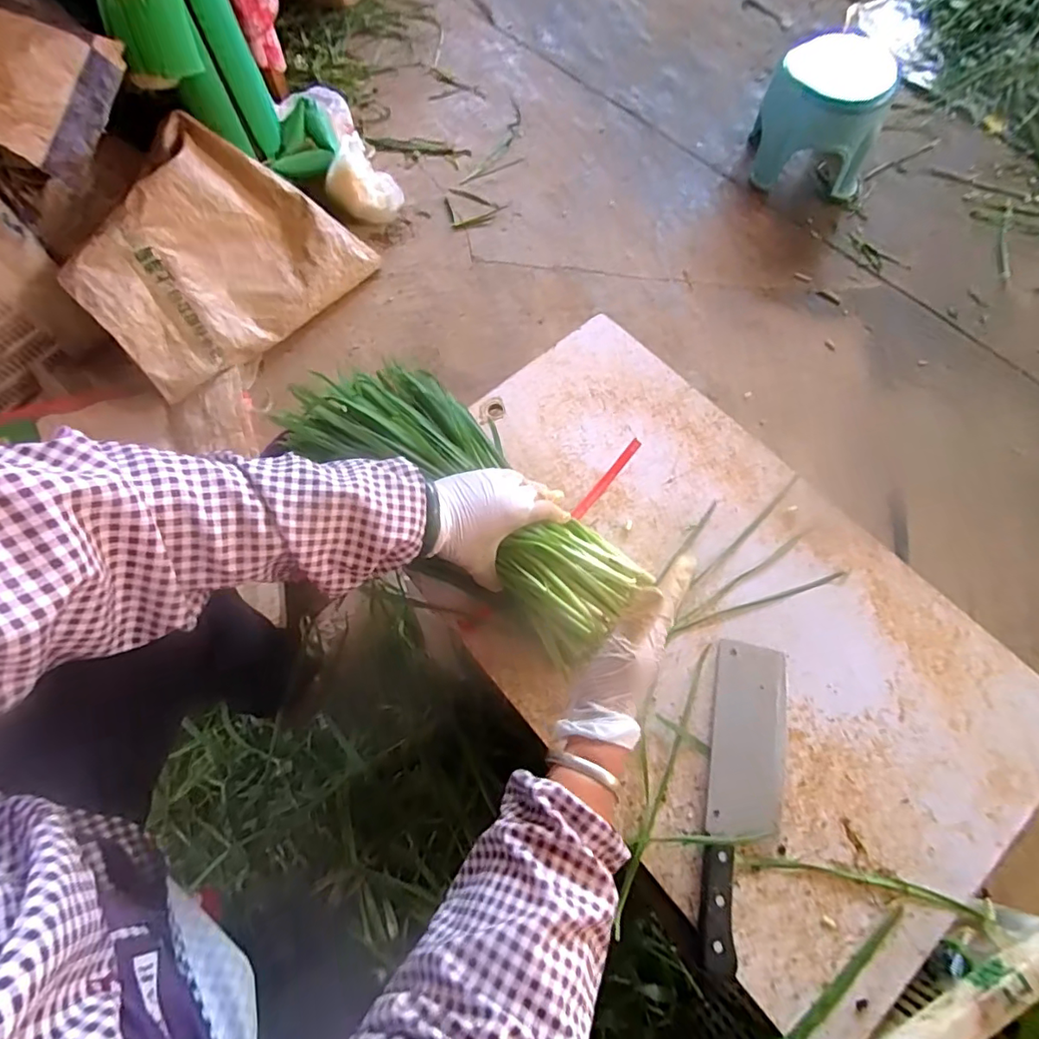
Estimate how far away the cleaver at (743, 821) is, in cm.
48.1
